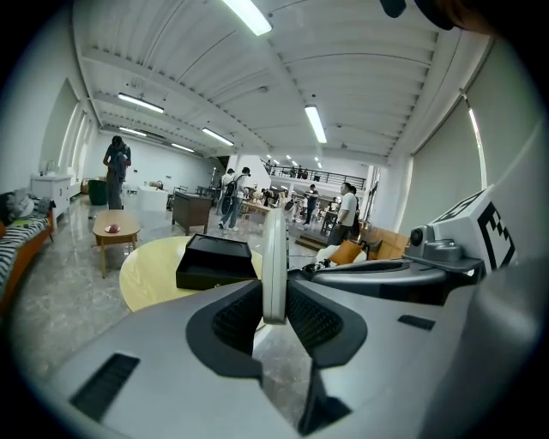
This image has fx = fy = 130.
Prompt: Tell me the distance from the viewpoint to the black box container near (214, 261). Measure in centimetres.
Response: Estimated at 45.6 cm.

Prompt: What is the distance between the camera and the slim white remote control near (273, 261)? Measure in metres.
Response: Looks like 0.110 m.

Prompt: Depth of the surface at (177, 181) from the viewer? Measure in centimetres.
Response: I'd estimate 457.0 cm.

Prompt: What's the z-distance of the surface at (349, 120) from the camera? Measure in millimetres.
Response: 2100 mm or so.

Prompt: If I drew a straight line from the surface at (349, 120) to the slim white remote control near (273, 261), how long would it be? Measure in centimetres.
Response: That's roughly 329.4 cm.

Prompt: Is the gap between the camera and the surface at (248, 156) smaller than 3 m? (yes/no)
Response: No

